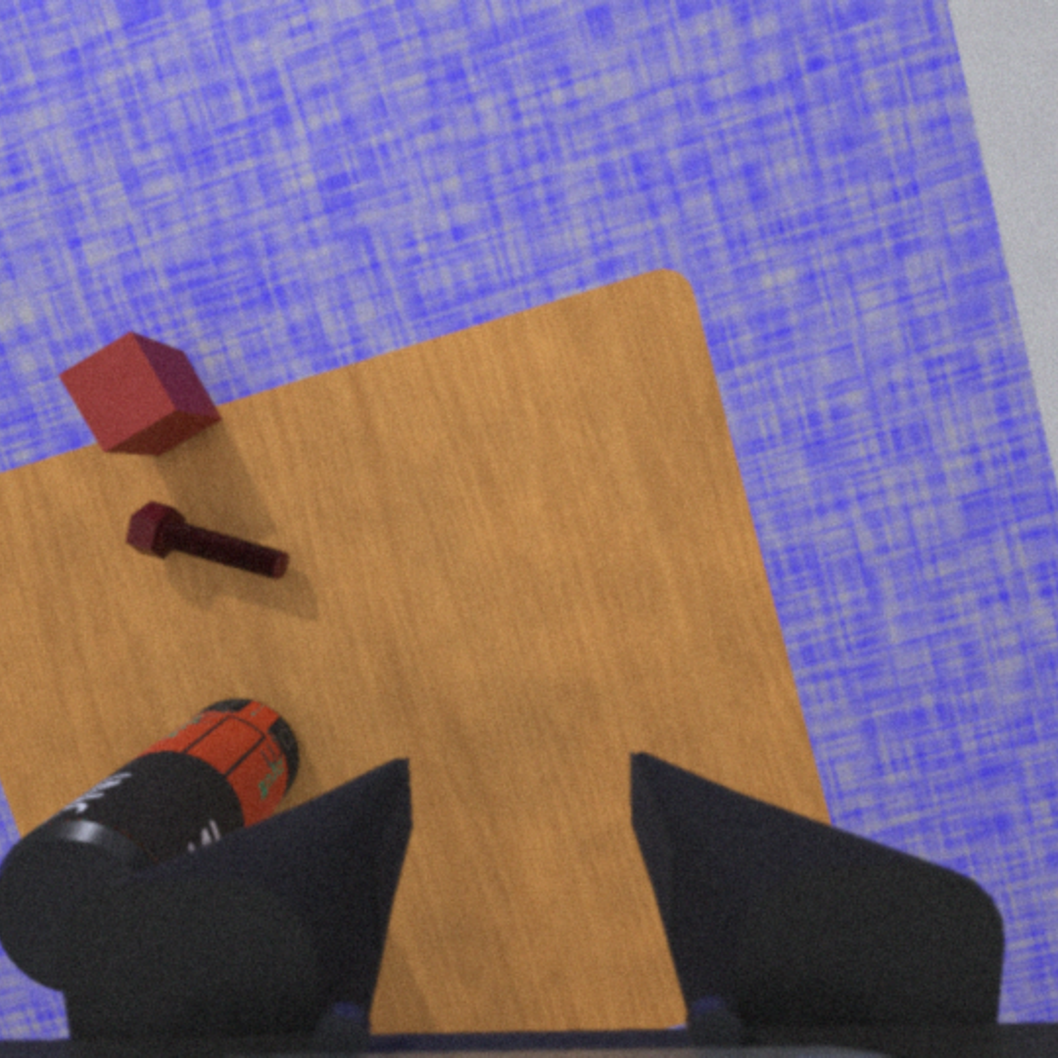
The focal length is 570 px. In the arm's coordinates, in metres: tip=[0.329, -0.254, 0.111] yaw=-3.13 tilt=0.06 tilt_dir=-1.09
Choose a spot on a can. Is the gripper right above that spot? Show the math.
Can: at (142, 823)
Spot straight below the gripper: (523, 588)
Error right in the image ≈ -0.141 m
Error up in the image ≈ -0.062 m
Image right, in the arm's axes = (cos(yaw), sin(yaw)) = (cos(-3.13), sin(-3.13)) = (-1.000, -0.012)
Image up, in the arm's axes = (-sin(yaw), cos(yaw)) = (0.012, -1.000)
Move = error right × image right + error up × image up = -0.141 × (-1.000, -0.012) + (-0.062) × (0.012, -1.000) = (0.140, 0.064) m
Target = tip + move = (0.329, -0.254) + (0.140, 0.064) = (0.469, -0.190) m
Distance to move = √(0.140² + 0.064²) = 0.154 m
Lined up (within 0.02 m)? 0.154 ≥ 0.02, so no
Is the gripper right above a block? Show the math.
Block: at (140, 396)
Spot straight below the gripper: (523, 588)
Error right in the image ≈ -0.175 m
Error up in the image ≈ 0.102 m
Image right, in the arm's axes = (cos(yaw), sin(yaw)) = (cos(-3.13), sin(-3.13)) = (-1.000, -0.012)
Image up, in the arm's axes = (-sin(yaw), cos(yaw)) = (0.012, -1.000)
Move = error right × image right + error up × image up = -0.175 × (-1.000, -0.012) + 0.102 × (0.012, -1.000) = (0.176, -0.100) m
Target = tip + move = (0.329, -0.254) + (0.176, -0.100) = (0.505, -0.354) m
Distance to move = √(0.176² + (-0.100)²) = 0.202 m
Lined up (within 0.02 m)? 0.202 ≥ 0.02, so no
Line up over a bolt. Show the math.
Bolt: at (173, 533)
Spot straight below the gripper: (523, 588)
Error right in the image ≈ -0.179 m
Error up in the image ≈ 0.036 m
Image right, in the arm's axes = (cos(yaw), sin(yaw)) = (cos(-3.13), sin(-3.13)) = (-1.000, -0.012)
Image up, in the arm's axes = (-sin(yaw), cos(yaw)) = (0.012, -1.000)
Move = error right × image right + error up × image up = -0.179 × (-1.000, -0.012) + 0.036 × (0.012, -1.000) = (0.179, -0.034) m
Target = tip + move = (0.329, -0.254) + (0.179, -0.034) = (0.508, -0.288) m
Distance to move = √(0.179² + (-0.034)²) = 0.182 m
Lined up before moving (within 0.02 m)? 0.182 ≥ 0.02, so no
